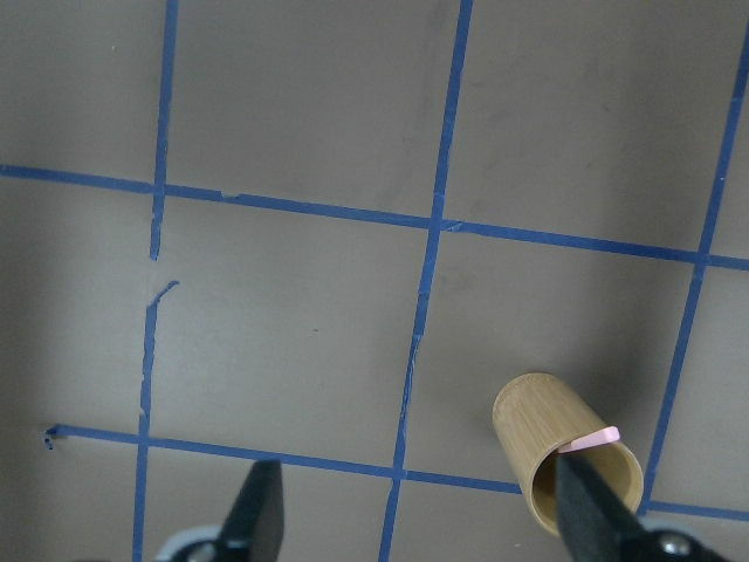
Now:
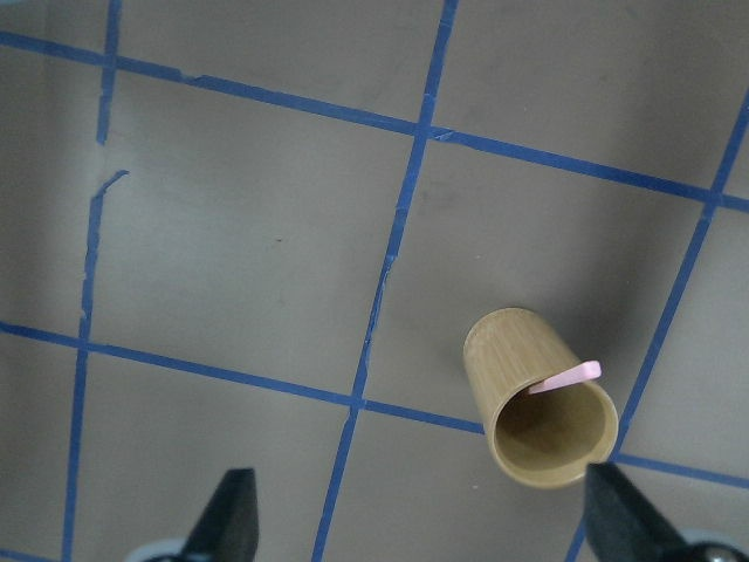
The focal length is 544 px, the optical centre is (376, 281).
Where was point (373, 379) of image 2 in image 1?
[412, 450]
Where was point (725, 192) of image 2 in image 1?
[711, 253]
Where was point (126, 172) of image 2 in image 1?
[177, 282]
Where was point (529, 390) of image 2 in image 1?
[559, 451]
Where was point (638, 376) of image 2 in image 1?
[657, 426]
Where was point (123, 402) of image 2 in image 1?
[181, 491]
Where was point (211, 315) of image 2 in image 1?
[258, 403]
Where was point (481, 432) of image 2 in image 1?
[518, 492]
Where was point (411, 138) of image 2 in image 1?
[426, 231]
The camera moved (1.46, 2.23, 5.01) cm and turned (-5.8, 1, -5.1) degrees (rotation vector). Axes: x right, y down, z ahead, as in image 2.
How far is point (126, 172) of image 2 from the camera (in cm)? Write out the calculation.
Match in image 1: (177, 282)
Lens distortion: small
Corrected for the turn = (177, 282) rotated by (5.8, -1, 5.1) degrees = (168, 208)
Shift in x = 168 - 126 = 42 px
Pixels from centre = 168 - 376 = -208 px
Depth = (focal length × move right - pixels from centre × move ahead) / shift = (544 × 1.46 - (-208) × 5.01) / 42 = (794.24 - (-1042.08)) / 42 = 1836.32 / 42 = 43.7 cm
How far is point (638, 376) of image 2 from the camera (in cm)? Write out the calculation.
Match in image 1: (657, 426)
Lens distortion: small
Corrected for the turn = (657, 426) rotated by (5.8, -1, 5.1) degrees = (628, 390)
Shift in y = 390 - 376 = 14 px
Pixels from centre = 390 - 281 = 109 px
Depth = (focal length × move down - pixels from centre × move ahead) / shift = (544 × 2.23 - 109 × 5.01) / 14 = (1213.12 - 546.09) / 14 = 667.03 / 14 = 47.6 cm
